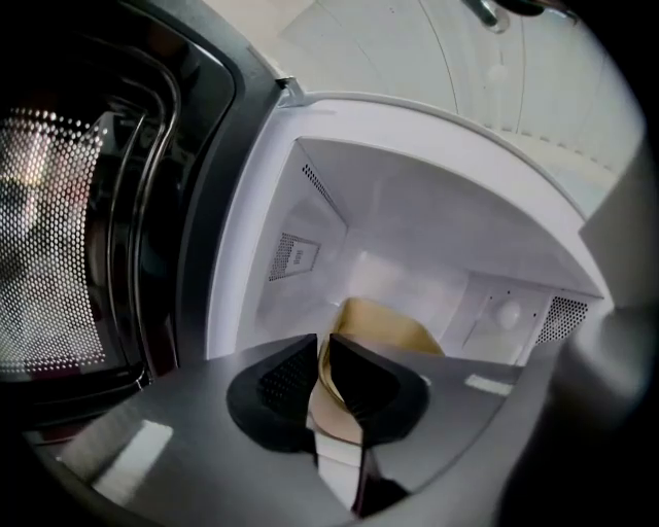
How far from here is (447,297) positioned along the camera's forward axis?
10.92 inches

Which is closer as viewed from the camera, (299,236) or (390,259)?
(299,236)

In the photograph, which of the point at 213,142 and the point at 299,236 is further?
the point at 299,236

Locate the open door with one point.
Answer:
[62, 238]

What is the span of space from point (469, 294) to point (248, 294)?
371 millimetres

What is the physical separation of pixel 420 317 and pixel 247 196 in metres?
0.37

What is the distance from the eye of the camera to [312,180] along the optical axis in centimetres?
10.7

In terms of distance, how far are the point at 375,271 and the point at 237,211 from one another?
30.2 centimetres

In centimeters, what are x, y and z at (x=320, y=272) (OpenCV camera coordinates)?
(-1.1, 2.1, 30.1)

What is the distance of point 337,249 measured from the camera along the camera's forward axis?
0.31 m

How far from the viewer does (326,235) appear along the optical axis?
0.881 feet

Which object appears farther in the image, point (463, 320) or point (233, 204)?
point (463, 320)

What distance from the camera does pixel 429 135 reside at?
0.05 m

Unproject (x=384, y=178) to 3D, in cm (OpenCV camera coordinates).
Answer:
(3.6, -5.2, 8.7)

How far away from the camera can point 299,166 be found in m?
0.08

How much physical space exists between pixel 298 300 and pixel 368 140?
221 mm

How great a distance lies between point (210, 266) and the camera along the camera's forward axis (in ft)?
0.22

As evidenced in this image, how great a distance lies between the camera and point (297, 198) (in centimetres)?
9.9
